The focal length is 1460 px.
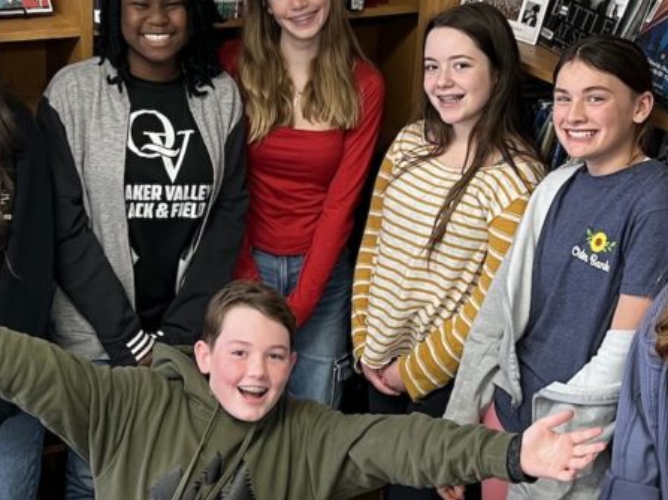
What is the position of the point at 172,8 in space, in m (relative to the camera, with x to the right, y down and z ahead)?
(-0.31, -0.47, 2.86)

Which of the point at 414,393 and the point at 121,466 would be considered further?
the point at 414,393

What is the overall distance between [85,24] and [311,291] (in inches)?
28.9

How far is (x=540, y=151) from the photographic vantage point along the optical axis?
293cm

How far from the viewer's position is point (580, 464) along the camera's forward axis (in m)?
2.10

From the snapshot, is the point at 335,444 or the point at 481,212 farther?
the point at 481,212

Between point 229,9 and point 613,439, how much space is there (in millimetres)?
1319

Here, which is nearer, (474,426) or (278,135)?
(474,426)

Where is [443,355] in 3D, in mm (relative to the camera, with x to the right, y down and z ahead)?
(216, 210, 2887)

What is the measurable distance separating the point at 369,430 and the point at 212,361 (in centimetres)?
28

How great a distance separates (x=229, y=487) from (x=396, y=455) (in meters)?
0.28

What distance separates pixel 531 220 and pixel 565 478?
0.68 meters

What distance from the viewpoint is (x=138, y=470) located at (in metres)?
2.39

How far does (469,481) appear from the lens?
7.35 ft

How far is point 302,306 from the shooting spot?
10.3 feet

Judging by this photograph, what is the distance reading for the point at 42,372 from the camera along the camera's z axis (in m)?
2.24

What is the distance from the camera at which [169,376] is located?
244 centimetres

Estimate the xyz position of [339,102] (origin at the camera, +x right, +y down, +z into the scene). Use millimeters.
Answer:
(13, -310, 3064)

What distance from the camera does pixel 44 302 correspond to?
2852 mm

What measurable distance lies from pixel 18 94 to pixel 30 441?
0.72 metres

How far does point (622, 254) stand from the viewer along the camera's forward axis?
2.56 m

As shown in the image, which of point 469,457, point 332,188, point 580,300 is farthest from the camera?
point 332,188

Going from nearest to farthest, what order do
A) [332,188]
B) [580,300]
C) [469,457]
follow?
[469,457]
[580,300]
[332,188]
